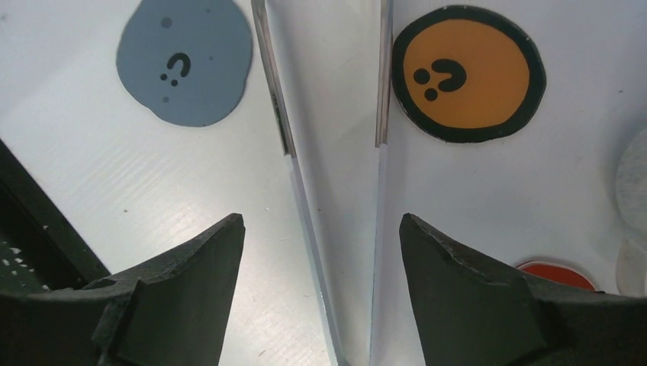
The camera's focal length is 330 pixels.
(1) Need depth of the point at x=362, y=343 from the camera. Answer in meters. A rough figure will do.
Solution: 0.19 meters
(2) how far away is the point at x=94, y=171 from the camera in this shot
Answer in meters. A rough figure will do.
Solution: 0.20 meters
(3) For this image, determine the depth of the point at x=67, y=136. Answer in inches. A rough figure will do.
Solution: 8 inches
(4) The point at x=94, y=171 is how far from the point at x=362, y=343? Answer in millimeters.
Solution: 192 millimeters
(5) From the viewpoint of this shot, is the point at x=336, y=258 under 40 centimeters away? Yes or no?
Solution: yes
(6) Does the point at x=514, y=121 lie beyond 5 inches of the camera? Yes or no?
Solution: yes
